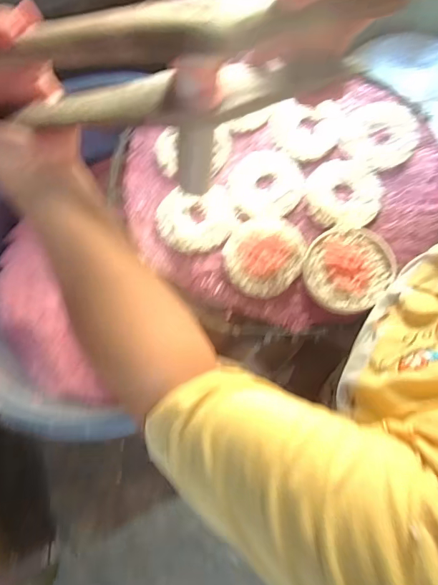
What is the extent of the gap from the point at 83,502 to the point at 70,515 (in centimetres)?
1.9

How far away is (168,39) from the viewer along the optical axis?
27.0 cm

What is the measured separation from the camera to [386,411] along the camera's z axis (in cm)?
26.0

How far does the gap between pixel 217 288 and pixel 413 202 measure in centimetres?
22.6

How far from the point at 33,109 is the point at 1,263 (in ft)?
1.088

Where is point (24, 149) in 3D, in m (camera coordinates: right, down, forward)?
(-0.130, -0.096, 0.280)

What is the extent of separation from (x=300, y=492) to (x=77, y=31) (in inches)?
11.33

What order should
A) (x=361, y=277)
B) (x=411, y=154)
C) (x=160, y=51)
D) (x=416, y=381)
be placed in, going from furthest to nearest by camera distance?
(x=411, y=154) → (x=361, y=277) → (x=160, y=51) → (x=416, y=381)

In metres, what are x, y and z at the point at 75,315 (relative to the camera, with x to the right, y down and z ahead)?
(-0.097, 0.016, 0.281)

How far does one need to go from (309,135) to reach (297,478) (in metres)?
0.386

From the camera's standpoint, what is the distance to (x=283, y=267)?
414mm

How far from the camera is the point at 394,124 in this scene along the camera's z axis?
0.463 m

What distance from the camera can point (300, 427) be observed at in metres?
0.215

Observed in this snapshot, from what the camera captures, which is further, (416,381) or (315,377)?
(315,377)

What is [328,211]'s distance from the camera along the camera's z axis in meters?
0.437

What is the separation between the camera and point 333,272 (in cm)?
40.9

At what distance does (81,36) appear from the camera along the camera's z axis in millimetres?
259

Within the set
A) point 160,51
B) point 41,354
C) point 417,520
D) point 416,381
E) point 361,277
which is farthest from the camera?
point 41,354

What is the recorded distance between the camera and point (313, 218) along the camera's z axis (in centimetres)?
43.7

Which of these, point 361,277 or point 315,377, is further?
point 315,377

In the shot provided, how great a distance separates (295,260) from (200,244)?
0.320 ft

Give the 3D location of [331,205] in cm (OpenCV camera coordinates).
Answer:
(11.8, -9.2, 44.0)

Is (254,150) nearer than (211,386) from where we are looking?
No
